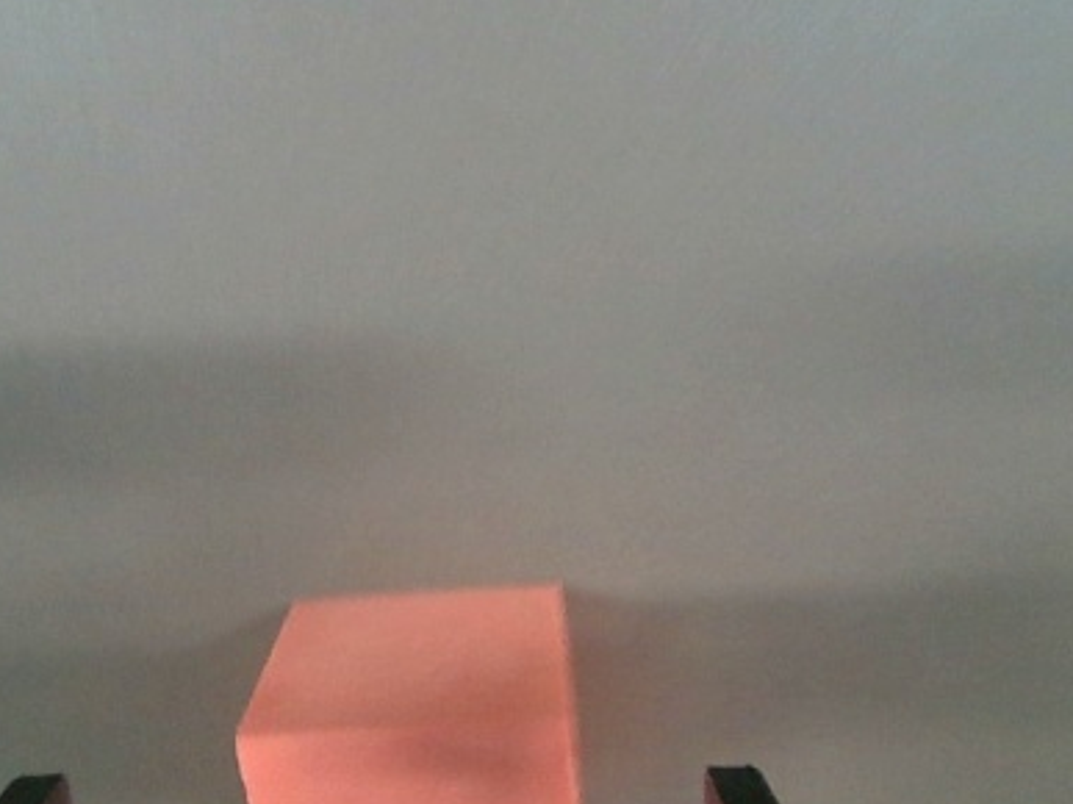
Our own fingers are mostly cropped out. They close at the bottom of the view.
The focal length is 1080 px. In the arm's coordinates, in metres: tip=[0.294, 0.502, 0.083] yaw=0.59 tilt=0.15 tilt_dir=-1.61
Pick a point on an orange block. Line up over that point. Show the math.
Orange block: at (417, 791)
Going straight down, the gripper lands at: (447, 566)
Offset right in the image: about 0.000 m
Offset up in the image: about -0.018 m
Image right, in the arm's axes = (cos(yaw), sin(yaw)) = (cos(0.59), sin(0.59)) = (0.831, 0.556)
Image up, in the arm's axes = (-sin(yaw), cos(yaw)) = (-0.556, 0.831)
Move = offset right * image right + offset up * image up = 0.000 * (0.831, 0.556) + (-0.018) * (-0.556, 0.831) = (0.010, -0.015) m
Goal = tip + move = (0.294, 0.502) + (0.010, -0.015) = (0.304, 0.487) m
Length of the move = sqrt(0.010^2 + (-0.015)^2) = 0.018 m
Lined up before moving (within 0.02 m)? 0.018 < 0.02, so yes
